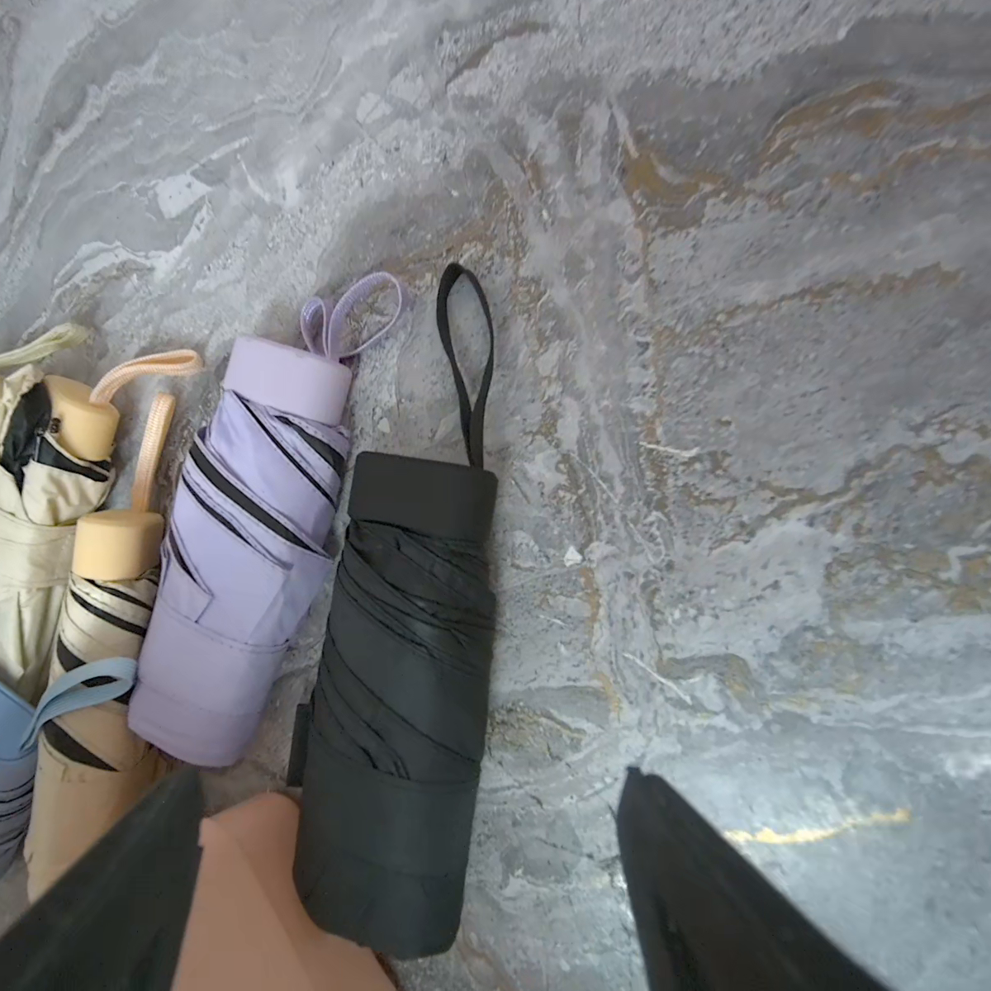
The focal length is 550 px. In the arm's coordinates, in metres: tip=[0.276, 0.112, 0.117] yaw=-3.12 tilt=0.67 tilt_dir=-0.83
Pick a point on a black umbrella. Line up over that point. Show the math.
Black umbrella: at (400, 685)
Going straight down, the gripper lands at: (566, 650)
Error right in the picture ~ -0.048 m
Error up in the picture ~ -0.009 m
Picture right, in the arm's axes = (cos(yaw), sin(yaw)) = (cos(-3.12), sin(-3.12)) = (-1.000, -0.022)
Picture up, in the arm's axes = (-sin(yaw), cos(yaw)) = (0.022, -1.000)
Move = error right * picture right + error up * picture up = -0.048 * (-1.000, -0.022) + (-0.009) * (0.022, -1.000) = (0.048, 0.010) m
New position = tip + move = (0.276, 0.112) + (0.048, 0.010) = (0.324, 0.122) m
Length of the move = sqrt(0.048**2 + 0.010**2) = 0.049 m
Lined up before the move (within 0.02 m)? 0.049 >= 0.02, so no
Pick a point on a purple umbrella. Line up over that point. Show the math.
Purple umbrella: at (246, 558)
Going straight down, the gripper lands at: (566, 650)
Error right in the picture ~ -0.117 m
Error up in the picture ~ 0.028 m
Picture right, in the arm's axes = (cos(yaw), sin(yaw)) = (cos(-3.12), sin(-3.12)) = (-1.000, -0.022)
Picture up, in the arm's axes = (-sin(yaw), cos(yaw)) = (0.022, -1.000)
Move = error right * picture right + error up * picture up = -0.117 * (-1.000, -0.022) + 0.028 * (0.022, -1.000) = (0.118, -0.025) m
New position = tip + move = (0.276, 0.112) + (0.118, -0.025) = (0.394, 0.087) m
Length of the move = sqrt(0.118**2 + (-0.025)**2) = 0.121 m
Lined up before the move (within 0.02 m)? 0.121 >= 0.02, so no
